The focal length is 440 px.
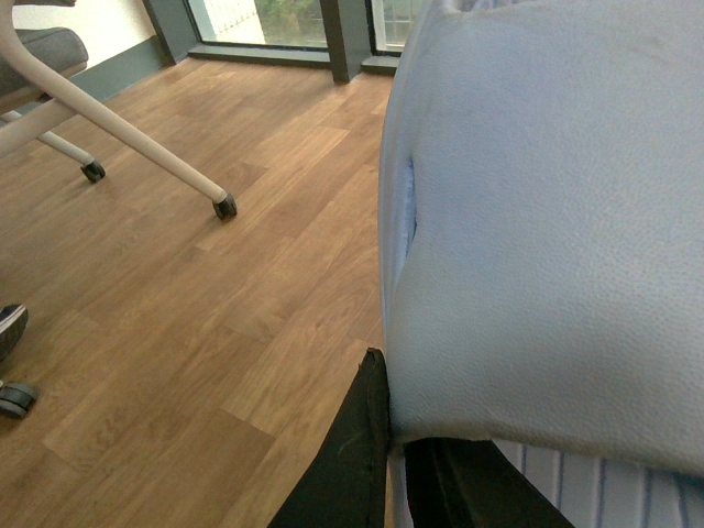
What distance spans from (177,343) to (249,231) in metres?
0.289

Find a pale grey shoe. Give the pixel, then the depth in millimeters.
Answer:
(551, 243), 65 millimeters

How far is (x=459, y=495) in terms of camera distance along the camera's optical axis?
0.060 metres

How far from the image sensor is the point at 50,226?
1081 mm

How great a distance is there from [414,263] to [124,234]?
42.31 inches

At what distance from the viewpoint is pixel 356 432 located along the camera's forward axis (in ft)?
0.224

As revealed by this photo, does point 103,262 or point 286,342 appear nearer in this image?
point 286,342

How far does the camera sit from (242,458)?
590 millimetres

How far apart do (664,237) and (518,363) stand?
27 millimetres

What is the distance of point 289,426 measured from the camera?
606 millimetres

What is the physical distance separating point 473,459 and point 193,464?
631 mm

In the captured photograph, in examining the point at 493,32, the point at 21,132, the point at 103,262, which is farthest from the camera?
the point at 103,262

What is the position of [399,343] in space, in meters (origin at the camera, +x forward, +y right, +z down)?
(0.077, 0.008, 0.013)

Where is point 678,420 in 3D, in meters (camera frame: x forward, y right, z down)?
(0.056, 0.042, 0.019)

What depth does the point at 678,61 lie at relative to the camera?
78 millimetres

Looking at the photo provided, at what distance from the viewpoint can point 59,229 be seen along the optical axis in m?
1.063

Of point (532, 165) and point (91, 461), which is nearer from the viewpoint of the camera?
point (532, 165)

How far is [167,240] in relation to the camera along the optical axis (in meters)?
0.967
